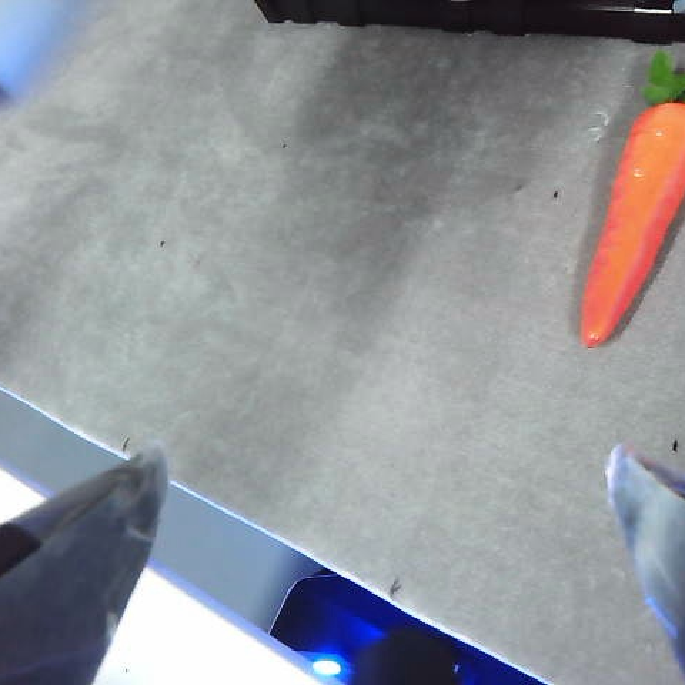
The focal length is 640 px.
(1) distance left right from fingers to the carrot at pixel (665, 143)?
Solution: Should be 0.144 metres right.
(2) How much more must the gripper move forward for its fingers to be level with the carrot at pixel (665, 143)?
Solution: Something like 0.240 metres.
